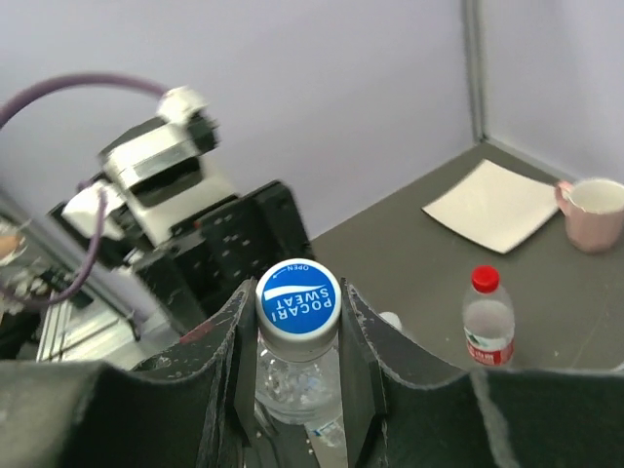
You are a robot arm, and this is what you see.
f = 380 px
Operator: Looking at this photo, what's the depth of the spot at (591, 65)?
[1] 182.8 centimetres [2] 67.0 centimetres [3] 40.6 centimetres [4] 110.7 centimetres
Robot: 2
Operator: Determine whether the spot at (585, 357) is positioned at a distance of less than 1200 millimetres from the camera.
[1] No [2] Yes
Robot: 2
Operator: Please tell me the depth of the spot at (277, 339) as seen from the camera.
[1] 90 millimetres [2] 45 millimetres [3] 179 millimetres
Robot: 1
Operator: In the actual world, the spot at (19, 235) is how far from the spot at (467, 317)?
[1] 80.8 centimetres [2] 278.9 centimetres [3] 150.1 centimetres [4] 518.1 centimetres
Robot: 1
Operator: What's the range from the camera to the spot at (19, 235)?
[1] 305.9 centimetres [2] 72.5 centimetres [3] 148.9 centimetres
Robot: 2
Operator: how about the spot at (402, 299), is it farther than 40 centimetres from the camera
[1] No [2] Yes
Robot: 2
